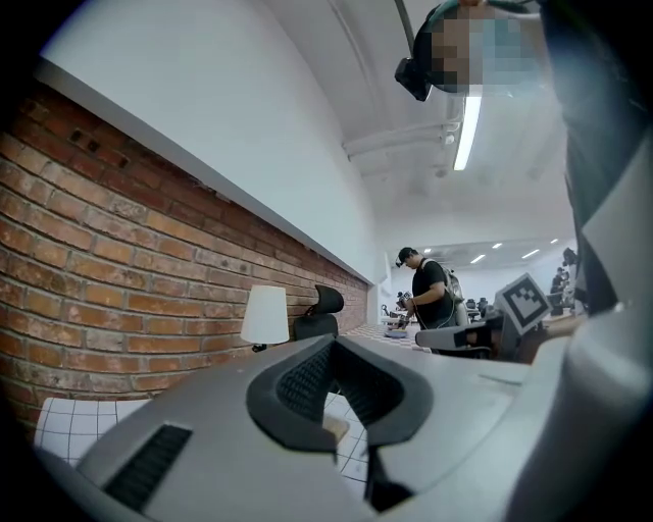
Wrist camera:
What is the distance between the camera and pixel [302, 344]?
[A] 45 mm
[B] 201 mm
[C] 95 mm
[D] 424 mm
C

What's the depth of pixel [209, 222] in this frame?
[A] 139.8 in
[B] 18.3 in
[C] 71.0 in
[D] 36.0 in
B

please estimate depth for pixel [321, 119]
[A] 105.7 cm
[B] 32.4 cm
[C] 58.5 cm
A

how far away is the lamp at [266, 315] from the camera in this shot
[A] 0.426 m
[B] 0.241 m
A

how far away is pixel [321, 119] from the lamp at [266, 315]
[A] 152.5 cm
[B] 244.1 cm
A

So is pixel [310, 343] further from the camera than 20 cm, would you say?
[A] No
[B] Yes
A

